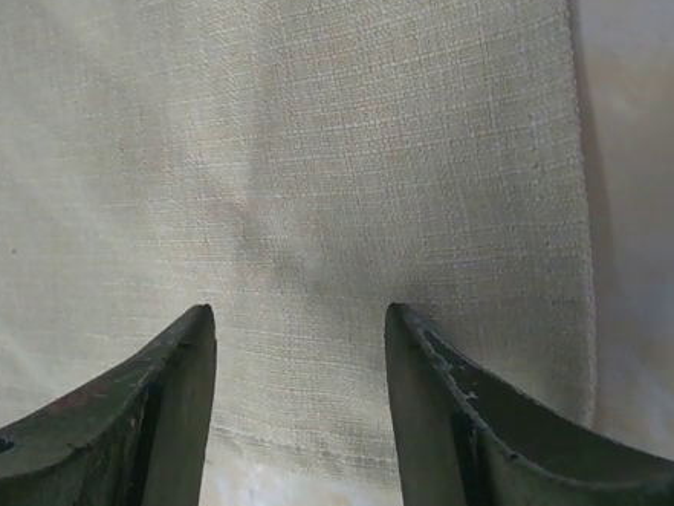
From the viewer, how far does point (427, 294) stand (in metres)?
0.145

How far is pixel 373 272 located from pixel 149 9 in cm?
8.8

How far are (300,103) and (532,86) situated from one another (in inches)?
2.05

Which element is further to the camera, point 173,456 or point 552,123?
point 552,123

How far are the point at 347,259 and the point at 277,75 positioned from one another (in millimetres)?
45

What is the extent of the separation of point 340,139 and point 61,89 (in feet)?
0.311

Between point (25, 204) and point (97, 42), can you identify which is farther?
point (25, 204)

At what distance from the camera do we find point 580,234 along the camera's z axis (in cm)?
12.5

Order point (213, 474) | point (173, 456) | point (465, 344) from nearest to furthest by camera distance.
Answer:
point (173, 456) < point (465, 344) < point (213, 474)

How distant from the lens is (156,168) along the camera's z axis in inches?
6.99

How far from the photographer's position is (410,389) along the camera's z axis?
11.9 centimetres

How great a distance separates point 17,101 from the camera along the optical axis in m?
0.201

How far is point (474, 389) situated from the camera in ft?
0.321

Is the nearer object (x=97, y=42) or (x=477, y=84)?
(x=477, y=84)

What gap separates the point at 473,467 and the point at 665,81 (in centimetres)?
7.5

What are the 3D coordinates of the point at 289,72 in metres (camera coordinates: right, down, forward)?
(-0.011, -0.041, 0.148)

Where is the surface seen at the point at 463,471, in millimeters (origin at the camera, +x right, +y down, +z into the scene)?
(15, 26, 79)

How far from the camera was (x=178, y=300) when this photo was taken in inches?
7.36

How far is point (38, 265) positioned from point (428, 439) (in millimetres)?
165

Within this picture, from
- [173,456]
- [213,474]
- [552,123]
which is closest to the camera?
[173,456]

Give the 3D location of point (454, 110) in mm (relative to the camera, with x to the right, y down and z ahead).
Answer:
(23, -28, 131)

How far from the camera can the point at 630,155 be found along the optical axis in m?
0.117

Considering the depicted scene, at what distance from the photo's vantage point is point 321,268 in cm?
15.8
